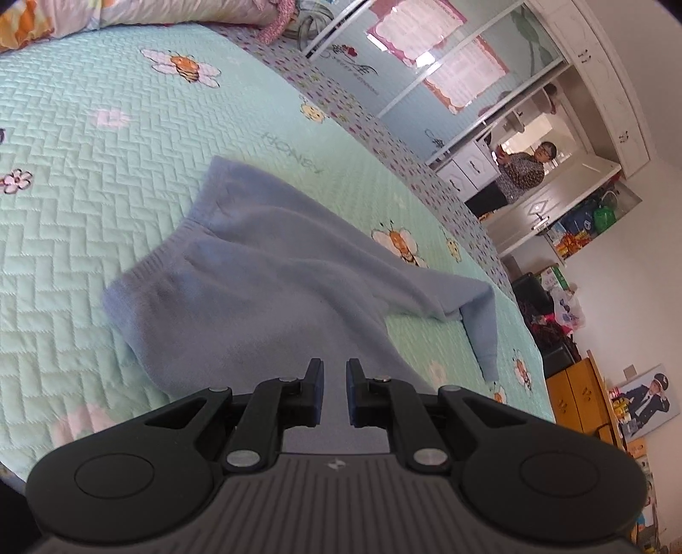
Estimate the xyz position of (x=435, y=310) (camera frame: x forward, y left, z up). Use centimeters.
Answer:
(51.6, -16.9, -3.5)

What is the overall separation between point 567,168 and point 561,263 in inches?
43.99

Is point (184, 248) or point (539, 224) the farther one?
point (539, 224)

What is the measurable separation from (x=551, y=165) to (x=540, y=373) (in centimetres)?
269.5

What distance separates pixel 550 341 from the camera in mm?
1490

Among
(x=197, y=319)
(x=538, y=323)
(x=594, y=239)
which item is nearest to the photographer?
(x=197, y=319)

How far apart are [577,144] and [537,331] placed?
2.24 m

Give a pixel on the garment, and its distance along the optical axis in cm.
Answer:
[264,290], 28.5 cm

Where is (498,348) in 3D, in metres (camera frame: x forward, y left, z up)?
(0.738, -0.425, -0.153)

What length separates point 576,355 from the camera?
4.813ft

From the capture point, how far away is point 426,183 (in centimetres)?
120.6

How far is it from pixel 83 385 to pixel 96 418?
0.02 meters

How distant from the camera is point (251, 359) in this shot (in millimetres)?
230

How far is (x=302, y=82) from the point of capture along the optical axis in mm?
873

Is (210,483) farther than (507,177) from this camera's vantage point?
No

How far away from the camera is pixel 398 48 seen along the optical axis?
5.609 feet

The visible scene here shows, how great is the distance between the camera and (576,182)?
2.19 metres

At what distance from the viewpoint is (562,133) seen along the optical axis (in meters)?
2.25
